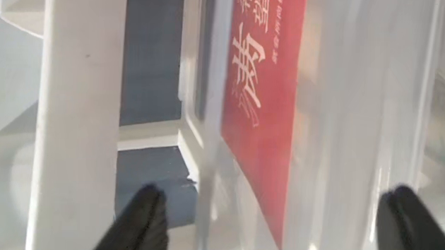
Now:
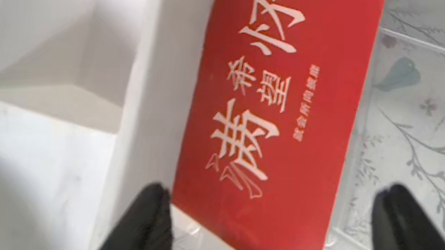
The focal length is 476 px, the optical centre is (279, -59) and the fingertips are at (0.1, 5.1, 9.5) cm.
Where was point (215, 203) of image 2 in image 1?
[236, 132]
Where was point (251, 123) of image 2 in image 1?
[251, 46]
